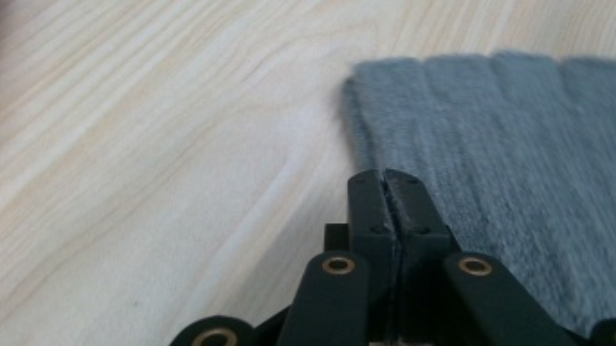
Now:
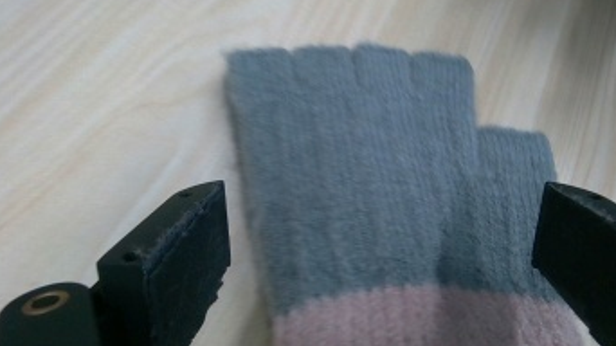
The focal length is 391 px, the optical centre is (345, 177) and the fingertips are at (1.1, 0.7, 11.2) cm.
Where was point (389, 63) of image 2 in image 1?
[536, 72]
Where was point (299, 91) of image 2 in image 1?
[439, 106]
